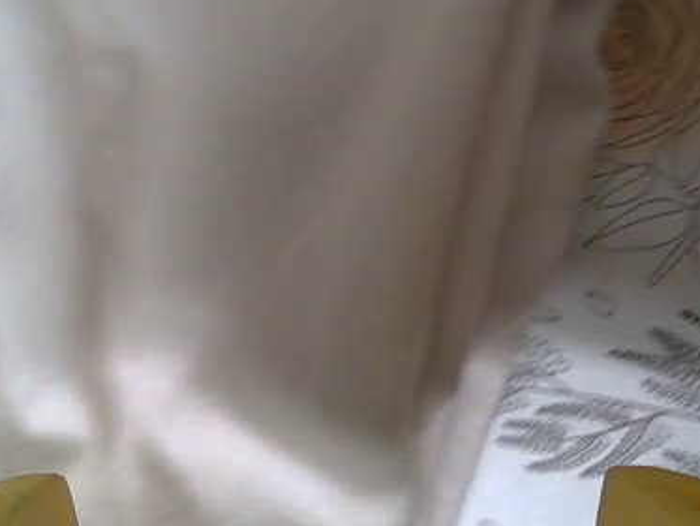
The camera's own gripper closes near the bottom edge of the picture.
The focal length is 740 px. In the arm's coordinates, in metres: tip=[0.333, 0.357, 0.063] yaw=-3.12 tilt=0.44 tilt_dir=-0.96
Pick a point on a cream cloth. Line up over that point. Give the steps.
Cream cloth: at (162, 111)
Going straight down, the gripper lands at: (392, 401)
Error right in the image: about -0.043 m
Error up in the image: about 0.054 m
Image right, in the arm's axes = (cos(yaw), sin(yaw)) = (cos(-3.12), sin(-3.12)) = (-1.000, -0.022)
Image up, in the arm's axes = (-sin(yaw), cos(yaw)) = (0.022, -1.000)
Move = error right * image right + error up * image up = -0.043 * (-1.000, -0.022) + 0.054 * (0.022, -1.000) = (0.044, -0.053) m
Goal = tip + move = (0.333, 0.357) + (0.044, -0.053) = (0.377, 0.304) m
Length of the move = sqrt(0.044^2 + (-0.053)^2) = 0.069 m
Lined up to begin with (within 0.02 m)? 0.069 >= 0.02, so no
